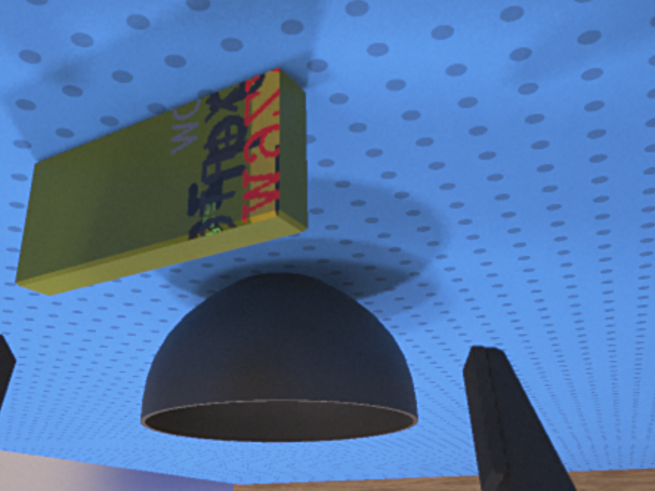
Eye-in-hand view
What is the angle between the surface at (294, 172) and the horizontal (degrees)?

Around 90°

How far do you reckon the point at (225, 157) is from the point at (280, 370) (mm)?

Around 84 mm

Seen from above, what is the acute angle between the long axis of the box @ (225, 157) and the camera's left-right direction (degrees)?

Around 30°

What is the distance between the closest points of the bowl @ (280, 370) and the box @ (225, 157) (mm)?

Around 56 mm

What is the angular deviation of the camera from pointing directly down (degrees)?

Around 67°

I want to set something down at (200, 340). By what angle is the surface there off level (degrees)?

Around 72°

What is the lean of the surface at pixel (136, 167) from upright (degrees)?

Around 0°

